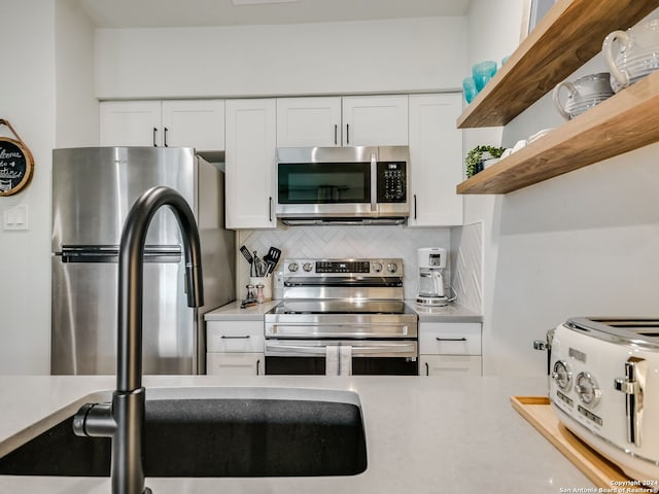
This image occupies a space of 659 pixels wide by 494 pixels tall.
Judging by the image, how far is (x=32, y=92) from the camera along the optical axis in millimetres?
2244

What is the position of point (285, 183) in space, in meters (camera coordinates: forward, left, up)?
(2.44, 0.28, 0.40)

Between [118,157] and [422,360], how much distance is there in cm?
201

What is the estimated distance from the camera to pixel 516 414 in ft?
2.69

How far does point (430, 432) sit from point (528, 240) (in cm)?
101

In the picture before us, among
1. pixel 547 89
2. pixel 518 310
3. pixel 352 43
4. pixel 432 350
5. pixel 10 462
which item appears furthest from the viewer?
pixel 352 43

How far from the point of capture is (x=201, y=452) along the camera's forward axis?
0.98 meters

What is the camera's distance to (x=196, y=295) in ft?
1.91

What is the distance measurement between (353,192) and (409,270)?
765 millimetres

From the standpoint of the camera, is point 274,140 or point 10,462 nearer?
point 10,462

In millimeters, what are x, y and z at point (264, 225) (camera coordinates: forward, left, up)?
(2545, 431, 139)

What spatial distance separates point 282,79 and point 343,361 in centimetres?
181

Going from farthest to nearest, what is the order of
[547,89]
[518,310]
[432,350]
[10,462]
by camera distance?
[432,350]
[518,310]
[547,89]
[10,462]

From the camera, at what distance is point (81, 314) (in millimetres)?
2143

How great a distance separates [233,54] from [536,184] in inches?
82.1

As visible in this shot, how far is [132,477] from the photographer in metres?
0.47

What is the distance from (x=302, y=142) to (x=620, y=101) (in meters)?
2.05

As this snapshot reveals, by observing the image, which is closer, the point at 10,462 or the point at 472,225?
the point at 10,462

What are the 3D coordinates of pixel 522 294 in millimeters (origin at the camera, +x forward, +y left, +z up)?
(1526, -763, -189)

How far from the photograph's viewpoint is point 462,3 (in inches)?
91.6

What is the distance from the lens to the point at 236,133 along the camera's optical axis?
2559 mm

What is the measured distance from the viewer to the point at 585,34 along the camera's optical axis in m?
0.94

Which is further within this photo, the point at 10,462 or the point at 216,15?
the point at 216,15
